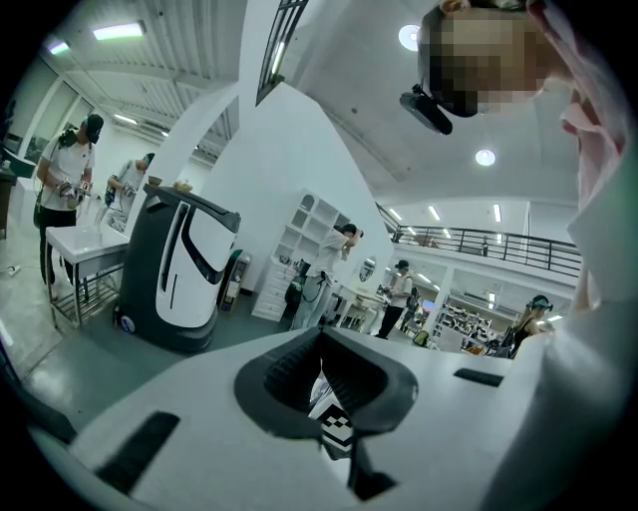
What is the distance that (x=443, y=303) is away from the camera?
3309 mm

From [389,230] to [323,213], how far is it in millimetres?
4622

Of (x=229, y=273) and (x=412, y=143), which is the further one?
(x=412, y=143)

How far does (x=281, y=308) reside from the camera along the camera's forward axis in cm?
185.5

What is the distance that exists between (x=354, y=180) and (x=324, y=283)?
207.8cm

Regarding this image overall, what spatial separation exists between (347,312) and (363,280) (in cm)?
84.2

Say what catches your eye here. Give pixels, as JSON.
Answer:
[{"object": "railed balcony", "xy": [498, 245]}]

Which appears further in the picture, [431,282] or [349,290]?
[431,282]

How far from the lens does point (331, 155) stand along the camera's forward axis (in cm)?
236.4

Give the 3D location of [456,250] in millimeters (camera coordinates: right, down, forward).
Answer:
(4615, -122, 3974)

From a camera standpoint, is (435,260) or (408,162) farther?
(408,162)

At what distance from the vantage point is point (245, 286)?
214.8 centimetres

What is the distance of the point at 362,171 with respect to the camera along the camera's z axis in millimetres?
6522

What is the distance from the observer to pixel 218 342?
3.362ft

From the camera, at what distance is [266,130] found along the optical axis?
73.63 inches

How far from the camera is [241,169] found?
1.85m

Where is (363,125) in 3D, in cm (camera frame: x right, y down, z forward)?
(164.2, -466.9, 433.8)

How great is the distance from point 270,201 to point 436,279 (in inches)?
257.87
